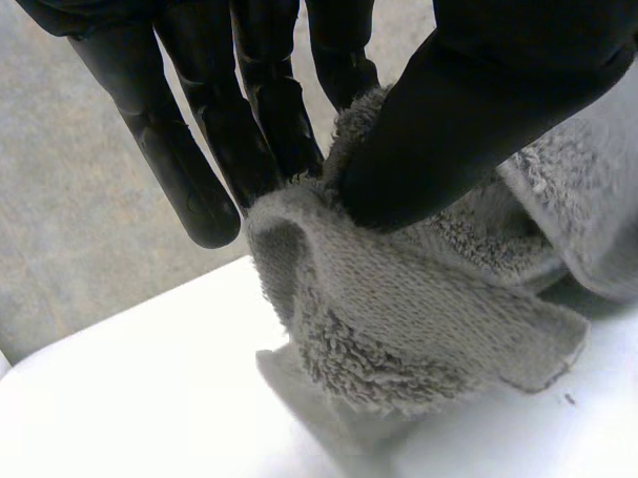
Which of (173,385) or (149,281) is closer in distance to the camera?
(173,385)

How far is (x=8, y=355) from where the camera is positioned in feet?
2.164

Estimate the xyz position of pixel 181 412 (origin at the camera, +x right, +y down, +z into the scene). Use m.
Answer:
(-0.146, 0.184, 0.436)

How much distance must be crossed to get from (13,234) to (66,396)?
0.286 metres

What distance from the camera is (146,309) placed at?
67.5 cm

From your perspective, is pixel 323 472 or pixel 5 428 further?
pixel 5 428

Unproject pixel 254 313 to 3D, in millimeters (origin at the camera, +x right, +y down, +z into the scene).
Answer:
(-89, 104, 577)

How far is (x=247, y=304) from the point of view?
0.604 m

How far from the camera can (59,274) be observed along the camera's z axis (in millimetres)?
668

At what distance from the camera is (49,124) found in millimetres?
630

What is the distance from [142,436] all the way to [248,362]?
0.131 meters

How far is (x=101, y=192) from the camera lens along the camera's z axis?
26.27 inches

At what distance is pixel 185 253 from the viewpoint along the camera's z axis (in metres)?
0.725

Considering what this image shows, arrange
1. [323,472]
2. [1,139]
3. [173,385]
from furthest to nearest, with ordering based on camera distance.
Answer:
[1,139], [173,385], [323,472]

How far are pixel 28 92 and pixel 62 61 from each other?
68 mm

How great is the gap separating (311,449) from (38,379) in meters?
0.433

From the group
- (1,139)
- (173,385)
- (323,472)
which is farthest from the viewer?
(1,139)

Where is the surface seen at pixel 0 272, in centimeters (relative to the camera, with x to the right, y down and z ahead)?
(-49.6, 5.2, 64.2)

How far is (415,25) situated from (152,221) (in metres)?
0.611

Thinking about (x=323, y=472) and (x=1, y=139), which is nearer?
(x=323, y=472)

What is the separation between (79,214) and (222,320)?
0.996ft

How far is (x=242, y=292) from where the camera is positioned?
637mm

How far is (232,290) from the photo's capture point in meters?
0.652
